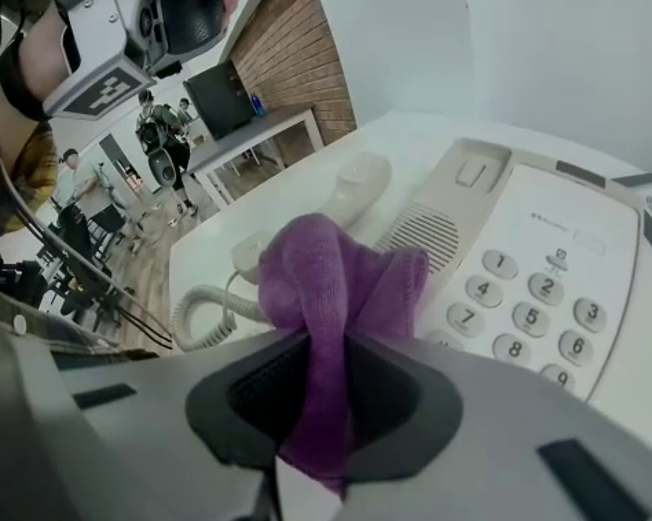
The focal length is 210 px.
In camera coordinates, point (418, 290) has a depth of 11.9 cm.
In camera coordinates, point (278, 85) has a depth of 114.1 cm.
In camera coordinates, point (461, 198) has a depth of 12.8 cm.
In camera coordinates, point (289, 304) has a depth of 11.2 cm.
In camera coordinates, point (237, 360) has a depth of 7.2 cm.
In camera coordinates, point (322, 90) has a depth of 86.7 cm.
